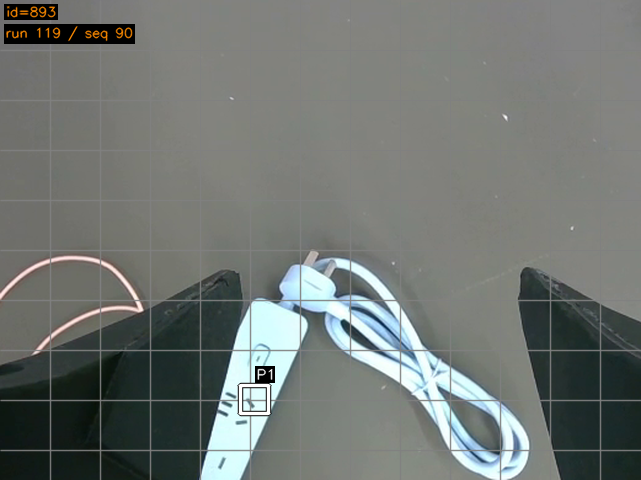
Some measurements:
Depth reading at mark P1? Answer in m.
0.326
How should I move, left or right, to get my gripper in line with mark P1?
left
